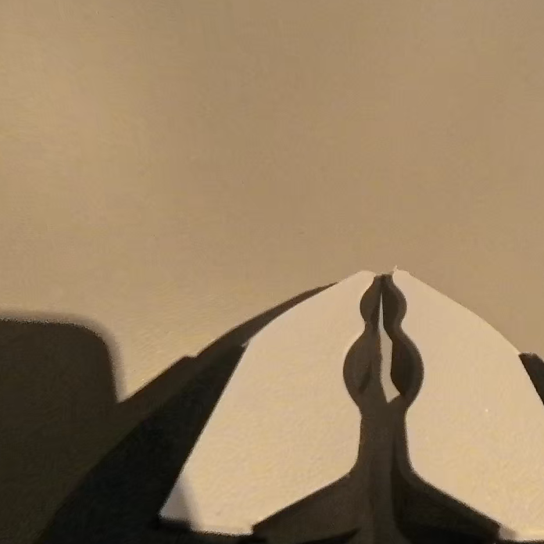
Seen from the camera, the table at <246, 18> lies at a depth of 18.8 centimeters.
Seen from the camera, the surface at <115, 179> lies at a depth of 15.5 centimeters.
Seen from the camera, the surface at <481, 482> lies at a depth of 6.0 centimeters.
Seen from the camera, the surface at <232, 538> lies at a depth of 6.2 centimeters.
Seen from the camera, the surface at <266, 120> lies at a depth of 17.5 centimeters.
